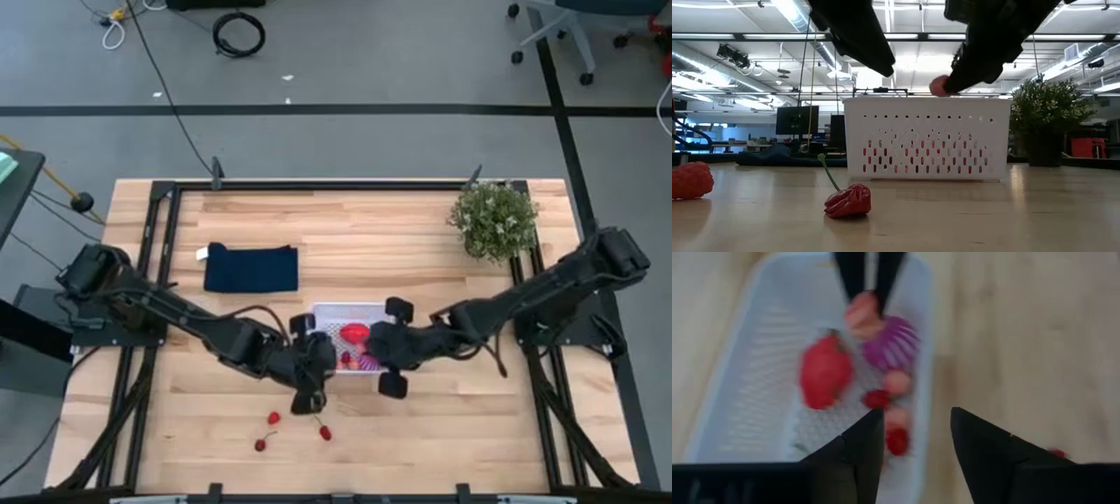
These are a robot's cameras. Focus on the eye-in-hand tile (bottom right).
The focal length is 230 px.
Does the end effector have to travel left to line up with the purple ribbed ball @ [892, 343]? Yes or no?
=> Yes
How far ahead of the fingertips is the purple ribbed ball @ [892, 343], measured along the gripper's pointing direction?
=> 4.7 in
